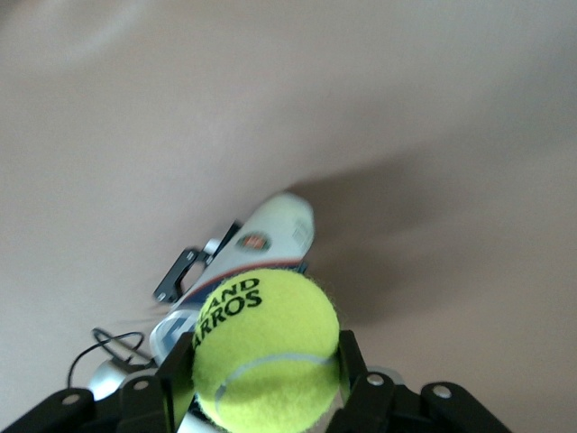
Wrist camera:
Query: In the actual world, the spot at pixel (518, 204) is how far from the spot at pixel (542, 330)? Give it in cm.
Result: 15.7 cm
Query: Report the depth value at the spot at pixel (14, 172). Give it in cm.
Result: 51.0 cm
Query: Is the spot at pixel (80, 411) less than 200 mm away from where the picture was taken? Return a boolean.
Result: true
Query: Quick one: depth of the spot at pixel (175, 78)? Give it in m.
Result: 0.377 m
